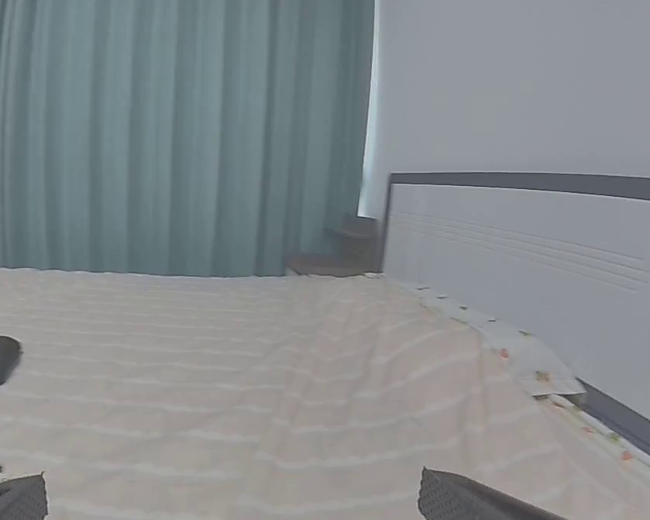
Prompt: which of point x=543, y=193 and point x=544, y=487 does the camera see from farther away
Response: point x=543, y=193

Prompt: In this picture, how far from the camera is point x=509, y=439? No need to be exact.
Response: 58 cm

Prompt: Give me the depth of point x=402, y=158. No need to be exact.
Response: 165 cm

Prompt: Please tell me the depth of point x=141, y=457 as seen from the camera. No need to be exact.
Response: 44 cm

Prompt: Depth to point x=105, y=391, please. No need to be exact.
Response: 58 cm

